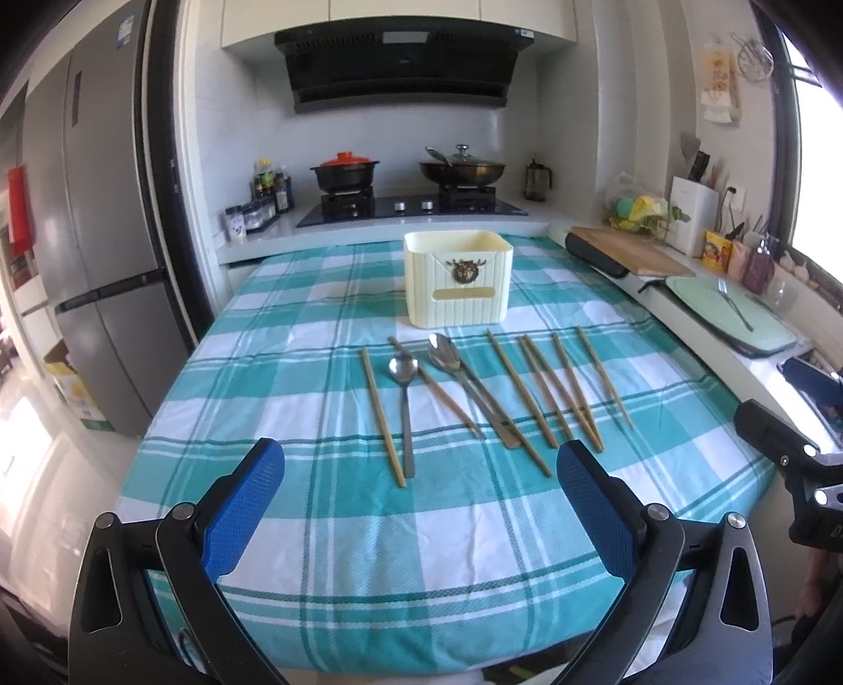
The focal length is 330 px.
For my depth test, please say which of the fridge and the cream utensil holder at column 458, row 274 is the farther object. Reply in plain English.

I think the fridge.

Find the distance between the small spoon at column 402, row 364 and the camera. Report lengths in m. Reply in plain English.

Around 0.413 meters.

Planning a pinch grasp on the cream utensil holder at column 458, row 274: how wide is it, in m? Reply in plain English.

Best guess: 0.159 meters.

